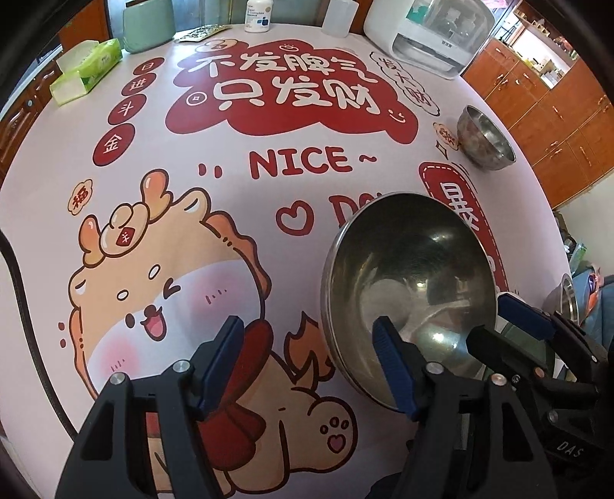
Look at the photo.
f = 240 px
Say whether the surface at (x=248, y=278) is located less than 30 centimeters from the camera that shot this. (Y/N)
Y.
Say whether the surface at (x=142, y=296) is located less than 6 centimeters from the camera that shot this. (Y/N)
N.
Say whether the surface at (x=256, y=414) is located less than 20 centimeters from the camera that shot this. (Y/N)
Y.
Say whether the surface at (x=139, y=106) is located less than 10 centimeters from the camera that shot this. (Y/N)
N.
